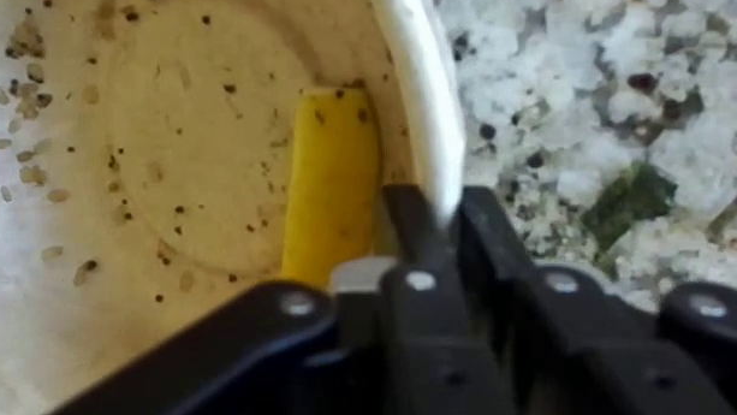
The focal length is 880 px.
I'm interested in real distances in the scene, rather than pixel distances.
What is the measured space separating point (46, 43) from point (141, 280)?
0.073 m

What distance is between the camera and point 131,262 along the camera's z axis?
25.3 cm

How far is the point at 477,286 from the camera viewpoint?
6.18 inches

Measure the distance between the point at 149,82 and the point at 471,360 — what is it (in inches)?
6.50

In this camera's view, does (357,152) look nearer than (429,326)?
No

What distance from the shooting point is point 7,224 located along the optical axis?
0.789ft

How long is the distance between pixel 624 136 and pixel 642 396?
0.140 metres

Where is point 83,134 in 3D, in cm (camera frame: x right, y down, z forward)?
(-8.3, -2.1, 24.8)

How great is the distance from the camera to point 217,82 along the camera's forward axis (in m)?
0.235

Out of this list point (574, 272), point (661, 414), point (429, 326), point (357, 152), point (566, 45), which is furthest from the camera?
point (566, 45)

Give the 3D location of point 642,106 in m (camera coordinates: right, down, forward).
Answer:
(0.067, -0.025, 0.226)

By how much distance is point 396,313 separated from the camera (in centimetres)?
12.1

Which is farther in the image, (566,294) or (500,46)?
(500,46)

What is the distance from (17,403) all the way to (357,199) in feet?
0.366

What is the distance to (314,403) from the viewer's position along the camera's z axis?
12.3 cm

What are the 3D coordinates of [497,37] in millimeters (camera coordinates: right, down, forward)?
(33, -44, 233)

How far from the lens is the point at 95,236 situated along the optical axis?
0.823 feet

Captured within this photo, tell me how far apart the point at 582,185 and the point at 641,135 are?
2.0 centimetres

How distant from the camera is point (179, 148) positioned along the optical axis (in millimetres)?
247

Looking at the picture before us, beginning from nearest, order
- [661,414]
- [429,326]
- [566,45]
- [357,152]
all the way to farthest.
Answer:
[661,414]
[429,326]
[357,152]
[566,45]

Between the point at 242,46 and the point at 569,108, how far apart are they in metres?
0.086

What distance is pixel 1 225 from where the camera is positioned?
0.786 feet

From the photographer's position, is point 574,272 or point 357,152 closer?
point 574,272
